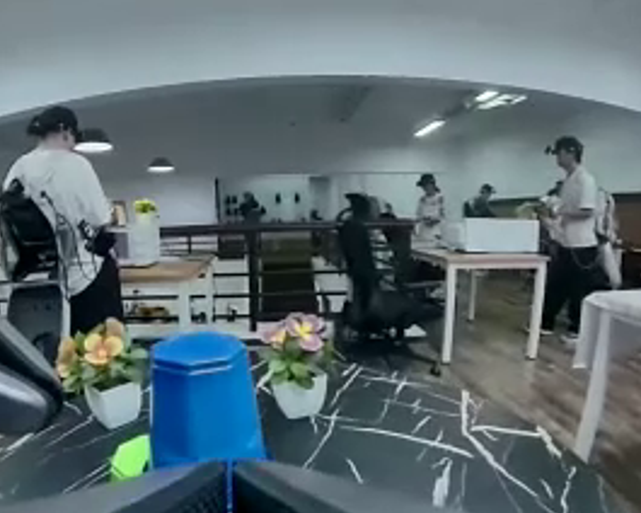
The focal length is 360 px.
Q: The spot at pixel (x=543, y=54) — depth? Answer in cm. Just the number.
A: 292.4
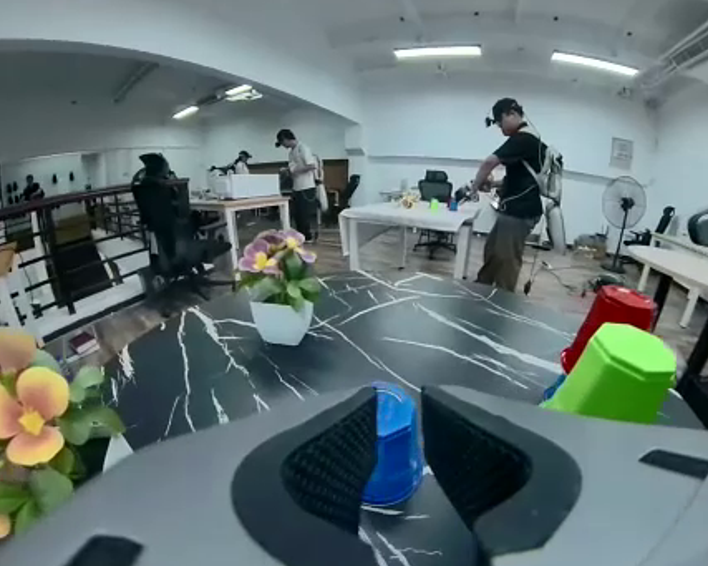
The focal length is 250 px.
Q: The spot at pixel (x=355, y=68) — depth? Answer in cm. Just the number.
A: 364.5
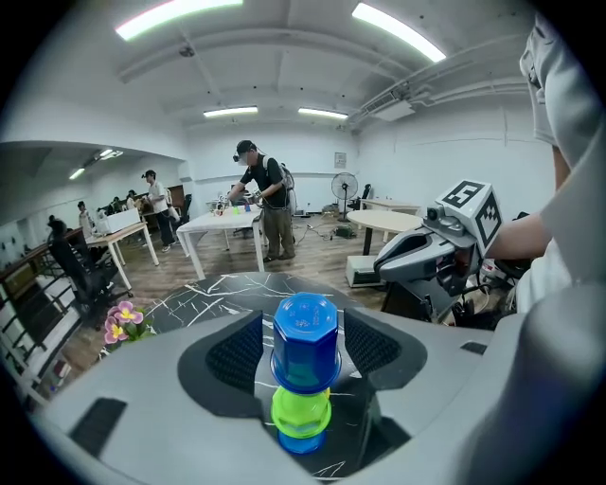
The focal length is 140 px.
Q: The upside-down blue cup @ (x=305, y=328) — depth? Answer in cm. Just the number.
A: 8.5
